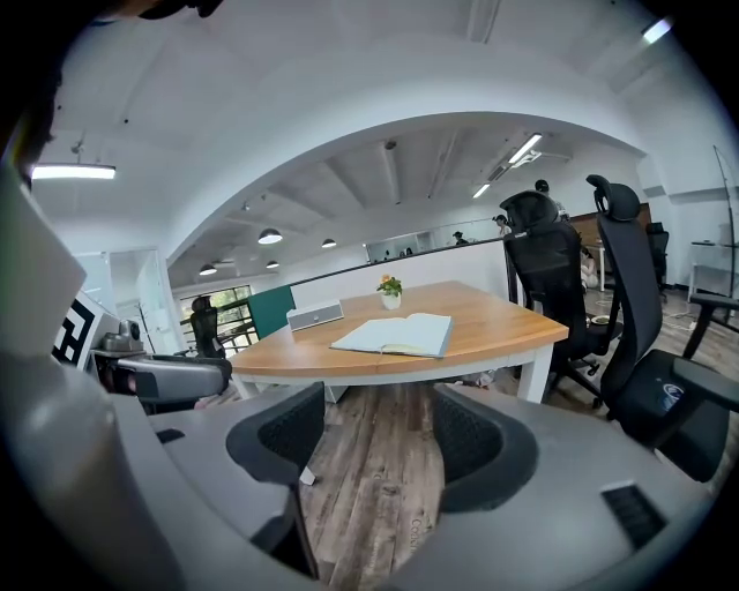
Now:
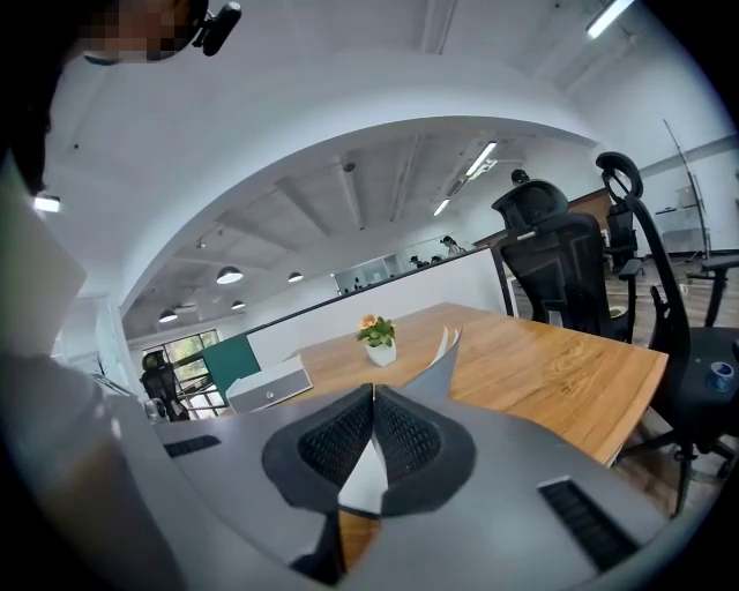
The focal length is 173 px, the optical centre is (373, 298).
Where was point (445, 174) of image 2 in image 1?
[488, 158]
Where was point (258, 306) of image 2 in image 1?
[290, 267]
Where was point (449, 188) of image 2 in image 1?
[491, 173]
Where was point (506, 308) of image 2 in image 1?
[509, 294]
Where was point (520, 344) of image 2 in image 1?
[477, 306]
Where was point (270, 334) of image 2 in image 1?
[310, 287]
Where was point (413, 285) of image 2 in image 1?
[431, 262]
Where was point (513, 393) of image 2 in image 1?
[453, 323]
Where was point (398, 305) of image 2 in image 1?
[415, 277]
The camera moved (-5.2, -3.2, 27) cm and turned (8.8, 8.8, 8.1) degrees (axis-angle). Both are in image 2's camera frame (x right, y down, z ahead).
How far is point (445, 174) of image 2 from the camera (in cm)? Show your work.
Match in image 1: (488, 158)
Lens distortion: too large to triangulate
Estimated depth ≈ 395.7 cm
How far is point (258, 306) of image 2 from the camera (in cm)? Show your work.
Match in image 1: (290, 267)
Lens distortion: too large to triangulate
Estimated depth ≈ 553.5 cm
